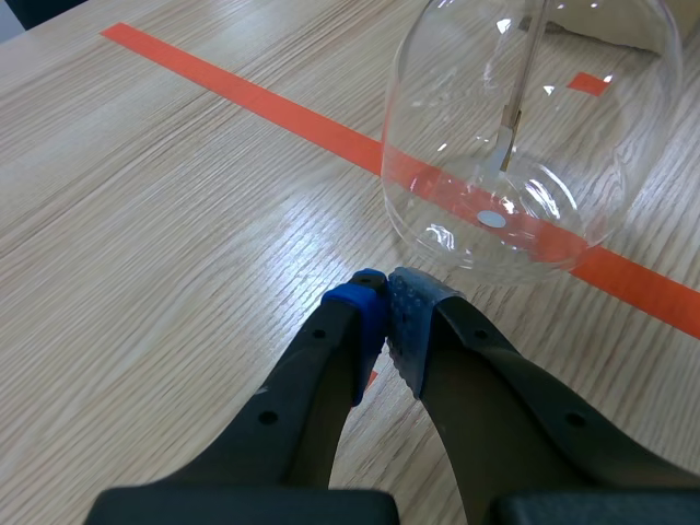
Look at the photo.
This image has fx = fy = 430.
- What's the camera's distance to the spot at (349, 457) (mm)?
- 142 mm.
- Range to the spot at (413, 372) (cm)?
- 11 cm.
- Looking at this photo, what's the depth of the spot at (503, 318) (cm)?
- 16 cm.
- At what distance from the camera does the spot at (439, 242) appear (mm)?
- 187 mm.
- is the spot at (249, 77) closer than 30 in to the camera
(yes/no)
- Yes.
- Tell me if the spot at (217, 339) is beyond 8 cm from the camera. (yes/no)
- Yes.
